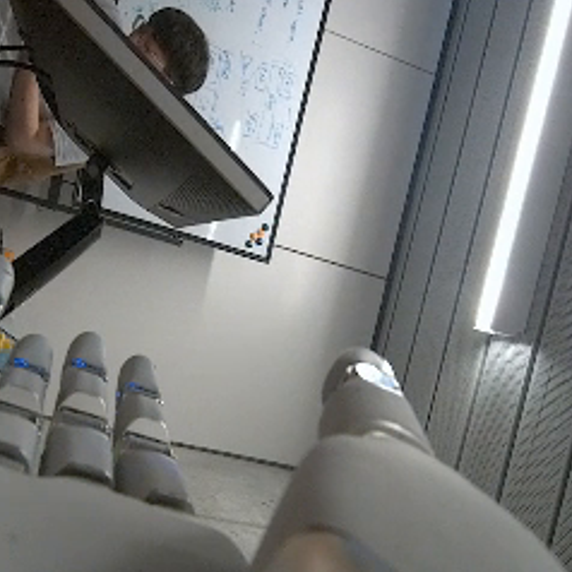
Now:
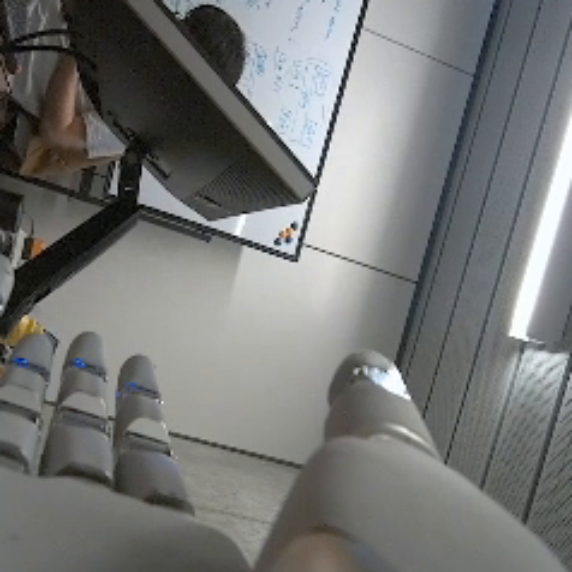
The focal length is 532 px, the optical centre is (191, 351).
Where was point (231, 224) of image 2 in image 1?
[202, 229]
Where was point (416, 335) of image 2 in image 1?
[388, 331]
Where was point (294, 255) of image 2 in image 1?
[265, 257]
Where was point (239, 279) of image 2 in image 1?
[211, 282]
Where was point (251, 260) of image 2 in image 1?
[223, 262]
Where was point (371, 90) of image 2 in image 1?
[335, 91]
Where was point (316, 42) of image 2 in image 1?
[279, 44]
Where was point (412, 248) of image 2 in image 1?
[381, 246]
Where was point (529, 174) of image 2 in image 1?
[490, 170]
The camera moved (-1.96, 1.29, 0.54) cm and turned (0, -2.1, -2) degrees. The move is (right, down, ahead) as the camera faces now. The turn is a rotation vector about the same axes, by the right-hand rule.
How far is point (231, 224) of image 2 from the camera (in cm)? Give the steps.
In image 1: (202, 229)
Lens distortion: small, but non-square pixels can throw off triangulation
Depth ≈ 203.9 cm
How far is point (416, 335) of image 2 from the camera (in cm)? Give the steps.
In image 1: (388, 331)
Lens distortion: small
With the camera's turn undone = (388, 331) rotated by (0, 2.1, 2) degrees = (411, 338)
Parallax in x = 411 - 416 = -5 px, too small to triangulate
Depth ≈ 231.9 cm
